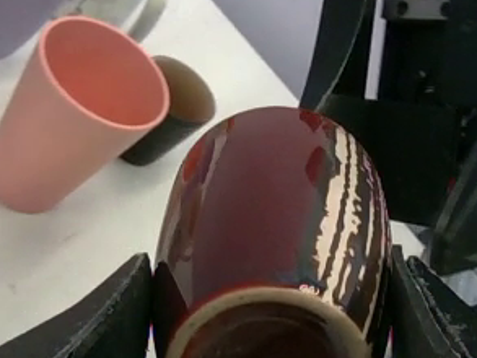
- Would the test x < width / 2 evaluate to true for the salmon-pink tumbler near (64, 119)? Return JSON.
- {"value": "yes"}
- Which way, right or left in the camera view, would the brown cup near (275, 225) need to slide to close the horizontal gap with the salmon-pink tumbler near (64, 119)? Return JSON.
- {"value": "left"}
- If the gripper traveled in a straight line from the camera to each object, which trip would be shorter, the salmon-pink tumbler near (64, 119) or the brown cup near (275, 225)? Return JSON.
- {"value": "the brown cup"}
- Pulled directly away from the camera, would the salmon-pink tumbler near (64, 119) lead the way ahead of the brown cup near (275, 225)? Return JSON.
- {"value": "yes"}
